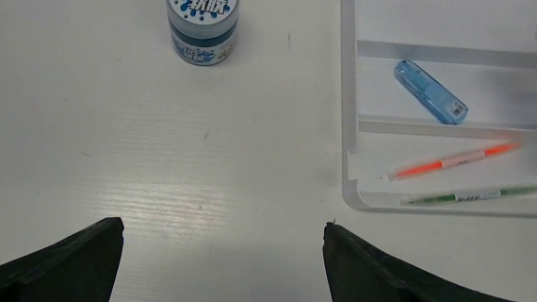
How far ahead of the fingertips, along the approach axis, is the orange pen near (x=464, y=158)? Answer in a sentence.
I'd say 17.8 centimeters.
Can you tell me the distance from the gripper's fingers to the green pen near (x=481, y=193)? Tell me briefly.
Roughly 33.6 centimeters.
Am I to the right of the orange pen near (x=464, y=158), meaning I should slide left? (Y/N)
N
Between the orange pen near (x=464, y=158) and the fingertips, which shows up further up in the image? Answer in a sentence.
The orange pen near (x=464, y=158) is further up in the image.
